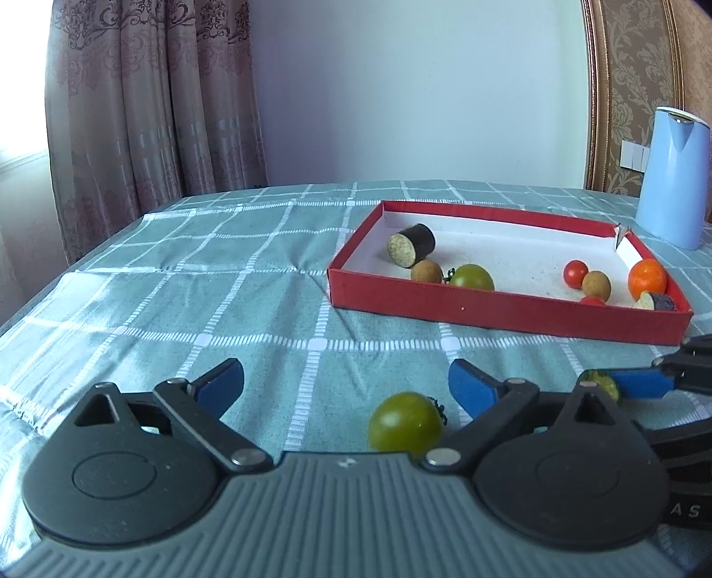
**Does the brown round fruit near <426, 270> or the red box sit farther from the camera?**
The red box.

